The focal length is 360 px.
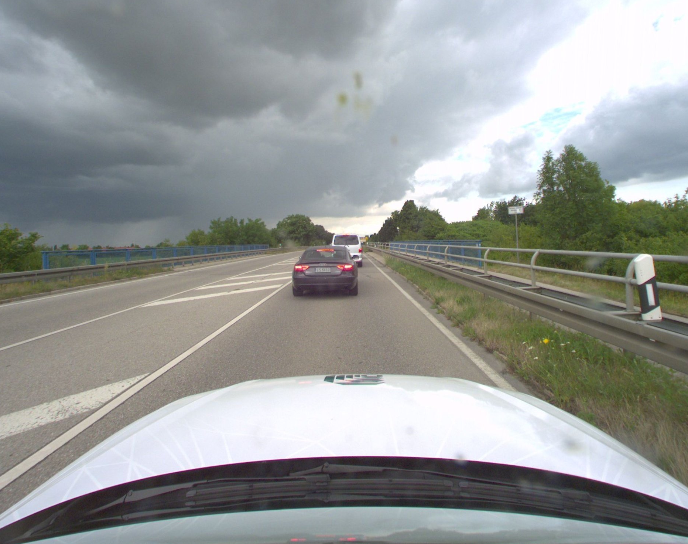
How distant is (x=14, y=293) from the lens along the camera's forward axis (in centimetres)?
1052

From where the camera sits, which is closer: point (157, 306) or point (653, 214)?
point (157, 306)

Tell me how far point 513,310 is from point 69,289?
44.4 feet

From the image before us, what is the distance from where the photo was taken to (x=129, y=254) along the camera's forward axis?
18.4 metres

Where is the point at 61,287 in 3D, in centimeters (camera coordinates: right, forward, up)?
(-937, 1212, -47)

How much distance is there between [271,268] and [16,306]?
12210mm

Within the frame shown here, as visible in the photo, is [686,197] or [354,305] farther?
[686,197]

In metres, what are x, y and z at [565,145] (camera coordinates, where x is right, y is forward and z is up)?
(8.42, 13.12, 4.75)

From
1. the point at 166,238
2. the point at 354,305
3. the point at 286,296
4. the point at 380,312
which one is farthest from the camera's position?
the point at 166,238

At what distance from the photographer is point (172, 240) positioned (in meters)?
45.5

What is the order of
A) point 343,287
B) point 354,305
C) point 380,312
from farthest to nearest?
point 343,287 → point 354,305 → point 380,312

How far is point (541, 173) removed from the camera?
13.7m

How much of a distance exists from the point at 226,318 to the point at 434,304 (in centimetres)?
450

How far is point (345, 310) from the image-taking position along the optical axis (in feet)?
26.0

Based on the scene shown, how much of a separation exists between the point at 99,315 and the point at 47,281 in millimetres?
6367

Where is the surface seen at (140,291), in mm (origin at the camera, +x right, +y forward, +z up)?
(-6650, 11901, -573)

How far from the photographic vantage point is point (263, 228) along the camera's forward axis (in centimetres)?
4743

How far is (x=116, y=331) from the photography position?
21.3 feet

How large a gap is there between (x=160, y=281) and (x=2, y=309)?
6077mm

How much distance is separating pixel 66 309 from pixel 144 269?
11.4 meters

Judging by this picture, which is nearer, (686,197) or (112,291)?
(112,291)

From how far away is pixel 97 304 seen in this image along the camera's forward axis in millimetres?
9424

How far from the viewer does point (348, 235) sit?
67.1ft
